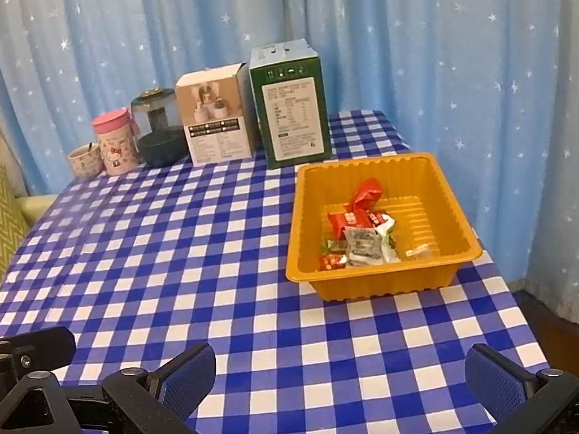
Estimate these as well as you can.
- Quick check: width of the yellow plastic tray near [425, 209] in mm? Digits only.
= 211
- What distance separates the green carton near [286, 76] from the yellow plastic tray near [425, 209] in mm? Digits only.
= 332
